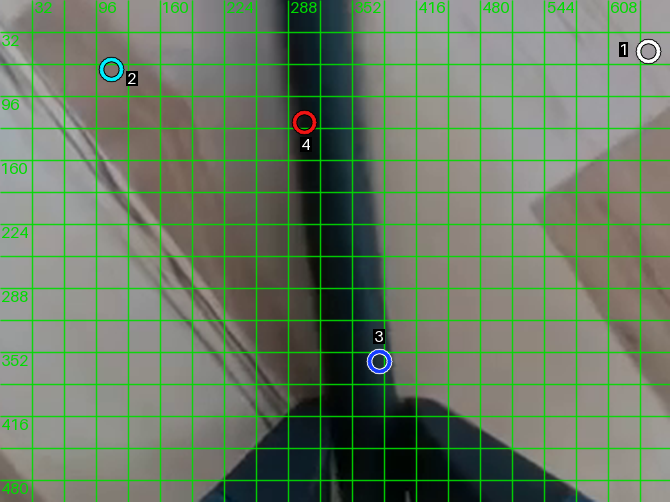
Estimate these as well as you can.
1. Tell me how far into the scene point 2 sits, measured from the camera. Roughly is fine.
Approximately 78 mm.
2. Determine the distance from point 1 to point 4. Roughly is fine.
Approximately 40 mm.
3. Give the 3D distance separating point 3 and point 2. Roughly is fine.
Approximately 44 mm.
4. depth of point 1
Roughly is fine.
Approximately 84 mm.
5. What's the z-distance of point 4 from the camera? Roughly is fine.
Approximately 79 mm.
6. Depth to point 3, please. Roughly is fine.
Approximately 84 mm.
